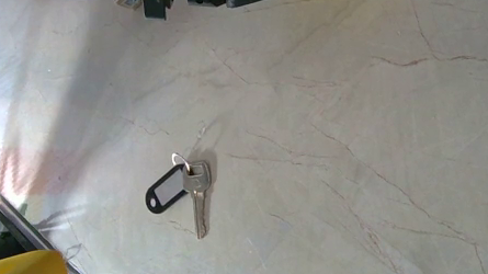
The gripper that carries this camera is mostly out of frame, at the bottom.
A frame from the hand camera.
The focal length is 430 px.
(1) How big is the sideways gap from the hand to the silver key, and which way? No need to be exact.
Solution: left by 2 inches
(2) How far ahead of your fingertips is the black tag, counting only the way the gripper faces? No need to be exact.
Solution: around 8 inches
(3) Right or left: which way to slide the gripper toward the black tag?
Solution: left
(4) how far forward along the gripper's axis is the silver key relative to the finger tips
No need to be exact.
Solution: around 7 inches
